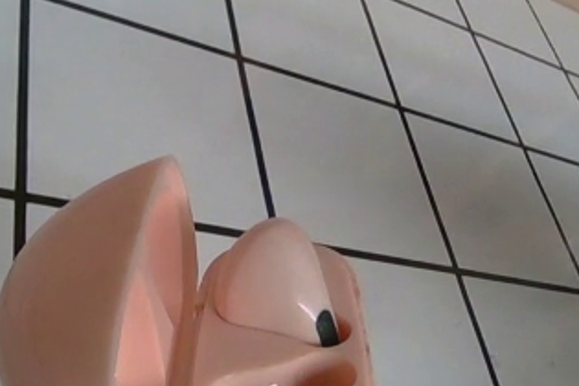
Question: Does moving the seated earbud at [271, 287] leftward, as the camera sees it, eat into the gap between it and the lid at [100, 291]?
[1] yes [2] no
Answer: [1]

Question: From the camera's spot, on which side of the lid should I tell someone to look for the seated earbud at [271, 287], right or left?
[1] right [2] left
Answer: [1]

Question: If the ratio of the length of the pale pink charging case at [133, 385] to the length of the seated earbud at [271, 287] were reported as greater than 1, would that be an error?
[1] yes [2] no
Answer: [2]

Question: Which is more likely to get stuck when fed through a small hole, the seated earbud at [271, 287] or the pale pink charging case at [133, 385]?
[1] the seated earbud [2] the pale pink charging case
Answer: [2]

